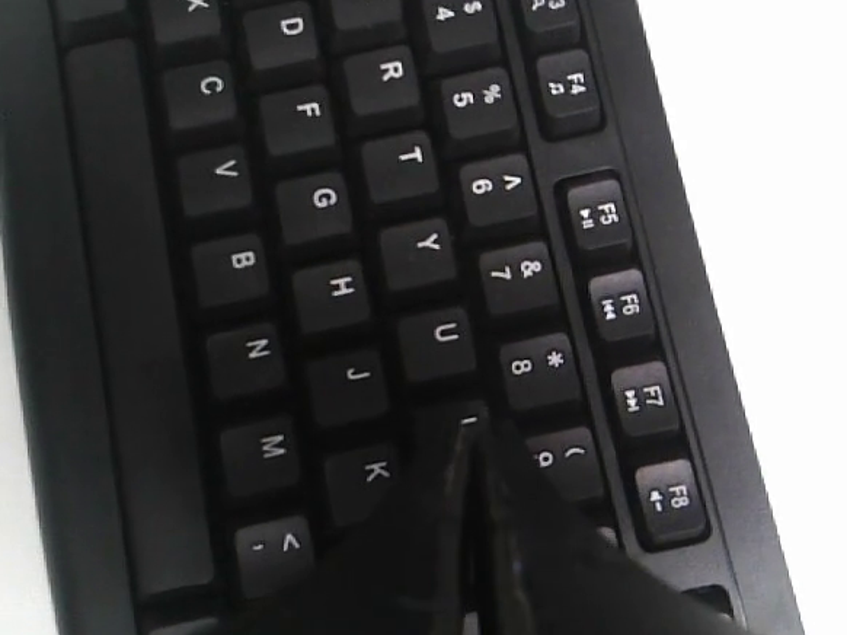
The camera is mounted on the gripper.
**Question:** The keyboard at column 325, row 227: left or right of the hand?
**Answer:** Going by the photo, left.

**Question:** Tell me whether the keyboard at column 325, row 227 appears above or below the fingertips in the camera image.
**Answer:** The keyboard at column 325, row 227 appears above the fingertips in the camera image.

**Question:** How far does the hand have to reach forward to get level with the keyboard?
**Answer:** The keyboard is 47 millimeters ahead.

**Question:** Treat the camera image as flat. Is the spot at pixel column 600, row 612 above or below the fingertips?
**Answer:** The spot at pixel column 600, row 612 appears below the fingertips in the camera image.

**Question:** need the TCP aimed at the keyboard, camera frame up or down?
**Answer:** The answer is up.

